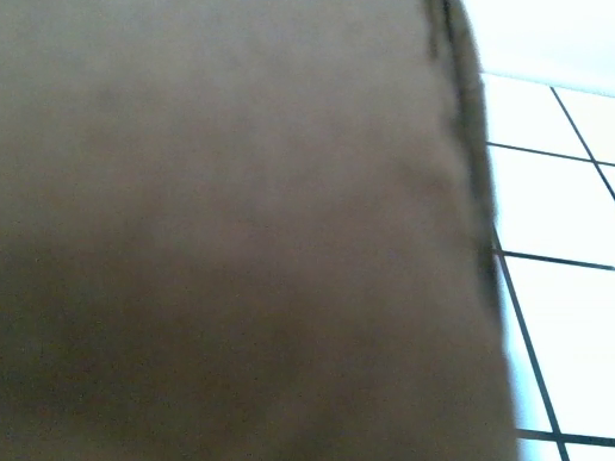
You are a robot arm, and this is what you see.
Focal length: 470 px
Of the two, the point at (x=596, y=166) and the point at (x=606, y=81), the farther is the point at (x=606, y=81).
The depth of the point at (x=545, y=54) is forty-three centimetres.
Compared with the point at (x=597, y=442), the point at (x=606, y=254) is farther from the lens by eight centimetres.
The point at (x=596, y=166) lies at a distance from the point at (x=522, y=29) of about fourteen centimetres.
Comparing how far the point at (x=522, y=29) and the point at (x=572, y=404) are from the camera, the farther is the point at (x=522, y=29).
A string stretched from the point at (x=545, y=54) to the point at (x=572, y=404) would measure thirty-three centimetres.
